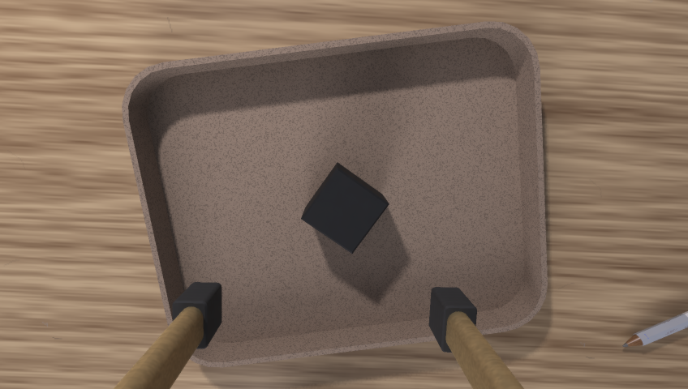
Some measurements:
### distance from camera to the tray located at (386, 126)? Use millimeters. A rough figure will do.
243 millimeters

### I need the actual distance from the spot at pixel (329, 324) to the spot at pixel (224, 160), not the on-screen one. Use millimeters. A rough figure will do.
133 millimeters

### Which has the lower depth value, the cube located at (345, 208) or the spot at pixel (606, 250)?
the cube located at (345, 208)

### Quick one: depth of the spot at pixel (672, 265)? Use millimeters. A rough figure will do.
266 millimeters

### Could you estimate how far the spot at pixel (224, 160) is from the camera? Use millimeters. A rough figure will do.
244 millimeters

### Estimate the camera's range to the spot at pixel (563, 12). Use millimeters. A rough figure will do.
236 millimeters

